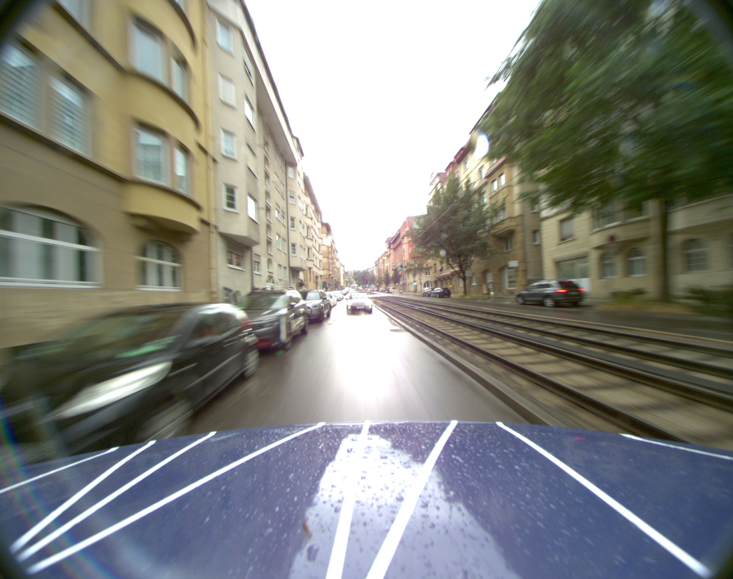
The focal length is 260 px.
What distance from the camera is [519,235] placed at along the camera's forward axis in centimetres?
2543

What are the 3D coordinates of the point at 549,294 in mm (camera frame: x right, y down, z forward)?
(11108, 142, 15725)

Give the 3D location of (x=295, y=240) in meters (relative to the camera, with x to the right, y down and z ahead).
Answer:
(-7.52, -5.33, 26.69)

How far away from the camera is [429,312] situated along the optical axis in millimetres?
16270

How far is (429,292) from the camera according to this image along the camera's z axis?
4155cm

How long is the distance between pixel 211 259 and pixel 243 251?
375 cm

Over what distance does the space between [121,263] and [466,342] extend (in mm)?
10188

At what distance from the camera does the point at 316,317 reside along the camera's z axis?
1222cm

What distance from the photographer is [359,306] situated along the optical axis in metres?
16.7

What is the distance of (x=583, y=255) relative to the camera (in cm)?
1849

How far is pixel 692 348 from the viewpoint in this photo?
19.8 ft

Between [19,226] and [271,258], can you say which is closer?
[19,226]

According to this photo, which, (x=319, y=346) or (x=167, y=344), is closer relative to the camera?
(x=167, y=344)

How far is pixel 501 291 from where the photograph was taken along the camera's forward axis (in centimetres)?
2911

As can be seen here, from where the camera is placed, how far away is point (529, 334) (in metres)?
8.37

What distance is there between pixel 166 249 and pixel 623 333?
49.3ft

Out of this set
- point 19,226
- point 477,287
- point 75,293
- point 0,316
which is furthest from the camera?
point 477,287

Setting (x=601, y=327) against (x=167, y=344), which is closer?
(x=167, y=344)

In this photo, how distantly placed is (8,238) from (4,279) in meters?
0.83

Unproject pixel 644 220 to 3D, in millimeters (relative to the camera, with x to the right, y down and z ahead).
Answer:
(15448, -4028, 14394)

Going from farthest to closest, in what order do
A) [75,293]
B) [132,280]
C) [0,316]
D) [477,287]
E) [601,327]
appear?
[477,287]
[601,327]
[132,280]
[75,293]
[0,316]

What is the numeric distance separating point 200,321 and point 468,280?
37.5 metres

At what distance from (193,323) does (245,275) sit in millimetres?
12912
